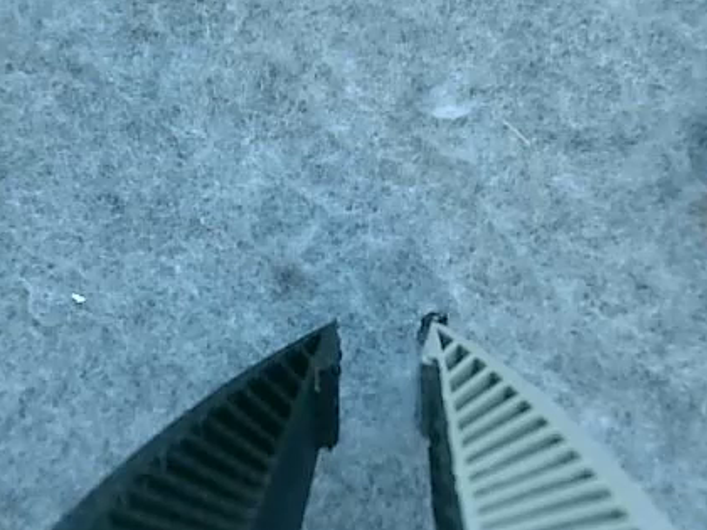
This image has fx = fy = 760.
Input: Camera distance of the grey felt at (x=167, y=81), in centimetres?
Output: 14.7cm
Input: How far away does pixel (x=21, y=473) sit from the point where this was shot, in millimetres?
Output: 147mm
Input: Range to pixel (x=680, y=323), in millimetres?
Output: 129mm
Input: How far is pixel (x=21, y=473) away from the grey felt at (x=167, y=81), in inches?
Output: 3.1in
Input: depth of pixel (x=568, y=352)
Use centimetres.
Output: 13.1cm
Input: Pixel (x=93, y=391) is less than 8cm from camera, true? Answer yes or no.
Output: no
